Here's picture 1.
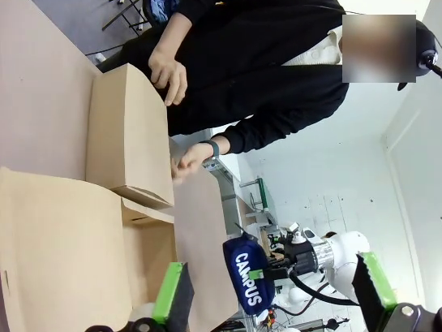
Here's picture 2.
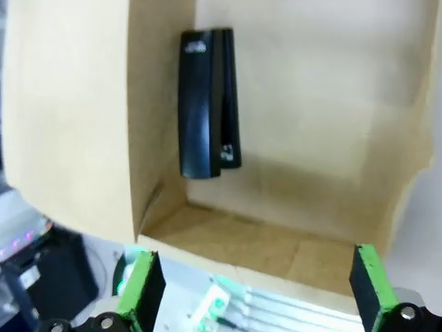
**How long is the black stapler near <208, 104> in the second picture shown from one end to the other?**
0.108 m, roughly.

